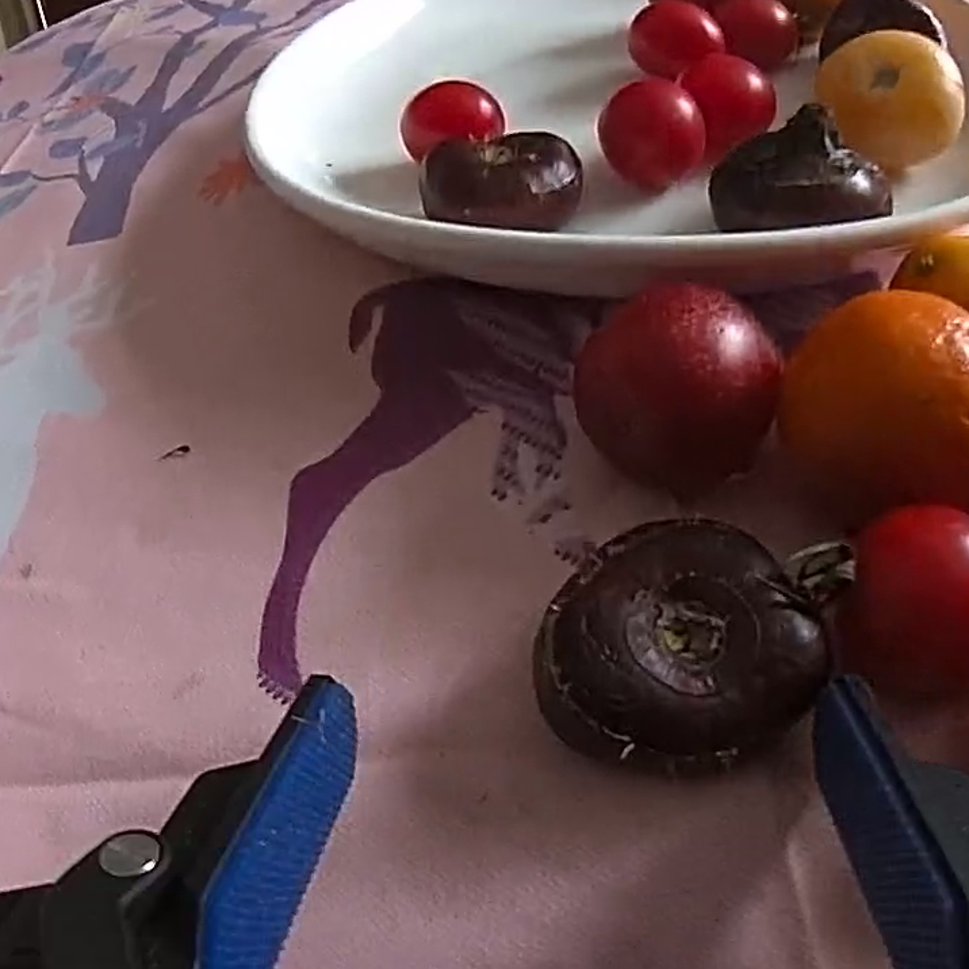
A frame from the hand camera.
[request] Can you estimate how wide the red plum at pixel (x=680, y=387) actually is?
[reply] Approx. 4 cm.
[request] closer to camera: the white plate at pixel (x=352, y=161) or the yellow fruit at pixel (x=893, y=100)?
[reply] The yellow fruit.
[request] From where this photo was taken, how far away is the red plum at pixel (x=680, y=387)?
[reply] Approx. 14 cm.
[request] I need the actual distance from the red plum at pixel (x=680, y=387) to the yellow fruit at pixel (x=893, y=100), not the on-screen one.
[reply] Approx. 12 cm.
